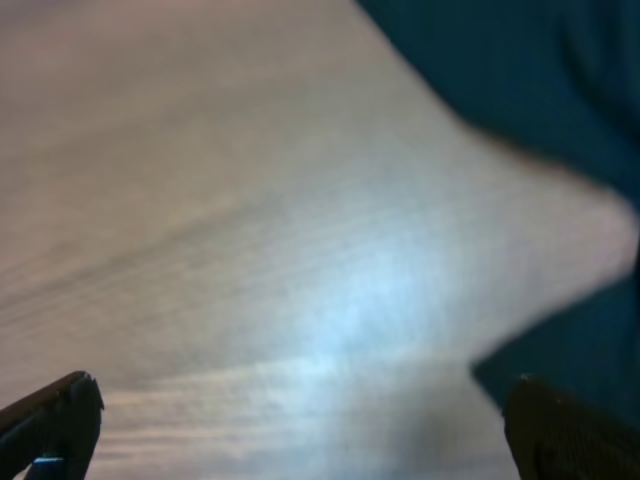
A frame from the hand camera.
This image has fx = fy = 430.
> how far is the black garment at column 552, row 71 in front of gripper along the direction its pointing
A rough figure will do. Write numbers in words.
Two hundred forty-two millimetres.
> Could you work out how far sideways the hand has to go to line up with the black garment at column 552, row 71? A rough figure will do. Write numbers in words.
One hundred sixty-nine millimetres right.
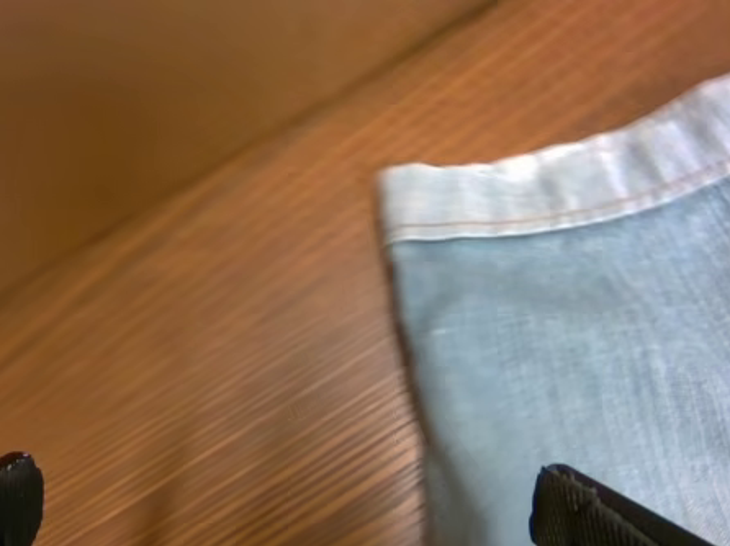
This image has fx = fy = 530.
> how far is the denim at column 603, row 255 in front of gripper along the direction its pointing
A rough figure will do. Write numbers in words.
One hundred thirty-four millimetres.
> Could you work out how far sideways the hand has to go to line up with the denim at column 603, row 255? A rough figure will do. Write numbers in words.
One hundred thirty millimetres right.
